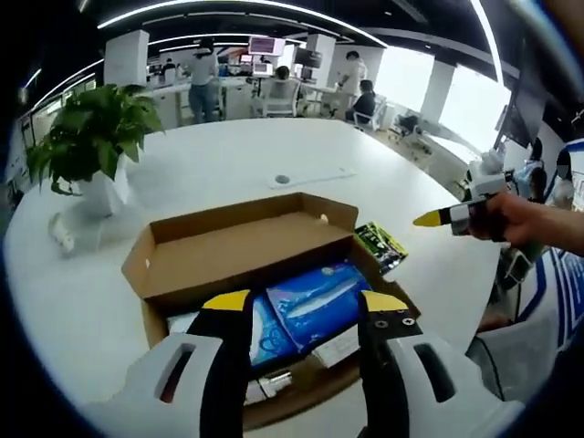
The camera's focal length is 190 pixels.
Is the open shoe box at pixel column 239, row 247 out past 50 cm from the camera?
No.

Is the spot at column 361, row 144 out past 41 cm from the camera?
Yes.

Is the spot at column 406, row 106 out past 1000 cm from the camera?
No.

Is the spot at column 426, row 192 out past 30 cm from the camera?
Yes.

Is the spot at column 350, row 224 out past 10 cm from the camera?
Yes.

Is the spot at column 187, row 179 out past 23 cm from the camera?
Yes.

